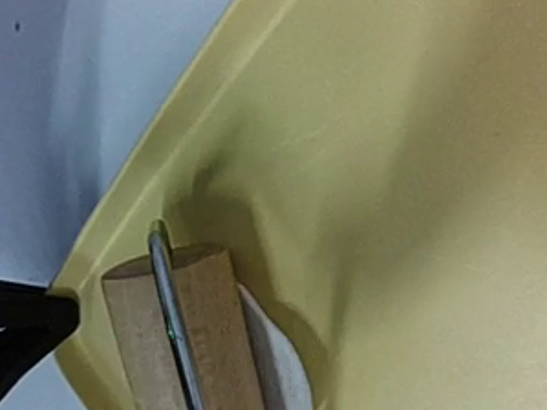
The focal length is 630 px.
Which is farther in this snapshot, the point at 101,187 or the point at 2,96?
the point at 2,96

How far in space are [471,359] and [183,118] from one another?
0.357 feet

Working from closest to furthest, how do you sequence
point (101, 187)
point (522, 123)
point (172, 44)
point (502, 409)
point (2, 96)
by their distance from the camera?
point (522, 123), point (502, 409), point (172, 44), point (101, 187), point (2, 96)

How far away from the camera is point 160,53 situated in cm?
19.1

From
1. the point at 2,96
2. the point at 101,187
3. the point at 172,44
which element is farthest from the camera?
the point at 2,96

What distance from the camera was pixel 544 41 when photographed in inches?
5.02

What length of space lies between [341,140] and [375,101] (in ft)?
0.048

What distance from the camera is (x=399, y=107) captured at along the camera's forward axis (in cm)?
15.1

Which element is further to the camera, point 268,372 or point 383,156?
point 268,372

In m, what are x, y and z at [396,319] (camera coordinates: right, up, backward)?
(0.034, -0.031, -0.168)

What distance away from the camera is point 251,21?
0.550 ft

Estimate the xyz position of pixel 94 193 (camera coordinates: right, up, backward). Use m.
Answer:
(-0.066, 0.005, -0.227)

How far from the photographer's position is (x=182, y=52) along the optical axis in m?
0.187

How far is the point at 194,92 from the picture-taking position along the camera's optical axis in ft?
0.607

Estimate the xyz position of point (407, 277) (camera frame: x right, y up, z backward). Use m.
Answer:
(0.035, -0.019, -0.163)

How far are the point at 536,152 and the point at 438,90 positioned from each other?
0.090 feet

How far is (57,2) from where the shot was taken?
21.1cm

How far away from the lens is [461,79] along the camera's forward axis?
141 millimetres

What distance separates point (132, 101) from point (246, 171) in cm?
5.0

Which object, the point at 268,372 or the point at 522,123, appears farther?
the point at 268,372

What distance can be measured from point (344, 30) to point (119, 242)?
11.7cm

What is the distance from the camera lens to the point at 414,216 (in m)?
0.157
